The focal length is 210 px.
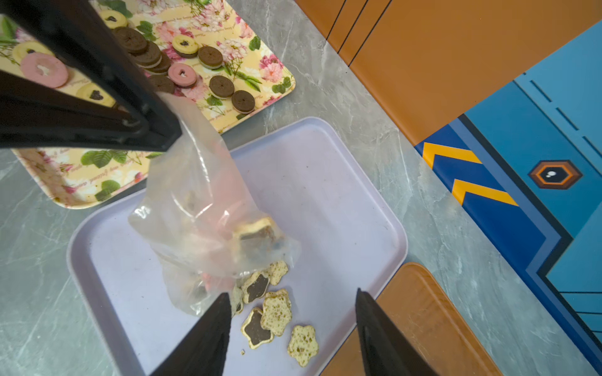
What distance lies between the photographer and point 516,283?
34.8cm

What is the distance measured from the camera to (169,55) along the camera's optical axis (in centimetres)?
26.8

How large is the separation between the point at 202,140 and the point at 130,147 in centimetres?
2.7

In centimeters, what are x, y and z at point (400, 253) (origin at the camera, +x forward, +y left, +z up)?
(27.8, -14.0, -8.6)

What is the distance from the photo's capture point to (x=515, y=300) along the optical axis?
13.11 inches

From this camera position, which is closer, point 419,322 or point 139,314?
point 139,314

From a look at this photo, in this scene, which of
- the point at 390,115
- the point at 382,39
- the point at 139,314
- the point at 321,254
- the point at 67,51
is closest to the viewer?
the point at 67,51

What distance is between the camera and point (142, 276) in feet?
0.599

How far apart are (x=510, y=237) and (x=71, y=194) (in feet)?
2.001

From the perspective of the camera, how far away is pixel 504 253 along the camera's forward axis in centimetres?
38.7

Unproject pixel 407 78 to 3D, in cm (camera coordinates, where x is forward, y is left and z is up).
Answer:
(37.0, -20.0, 17.3)

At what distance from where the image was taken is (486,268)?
335mm

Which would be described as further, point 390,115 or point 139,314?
point 390,115

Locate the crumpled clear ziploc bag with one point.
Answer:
[196, 211]

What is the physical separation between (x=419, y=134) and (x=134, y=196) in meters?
0.447

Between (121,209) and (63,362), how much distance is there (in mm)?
107

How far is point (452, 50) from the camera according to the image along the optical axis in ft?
1.021

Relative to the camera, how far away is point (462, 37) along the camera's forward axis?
29.7cm
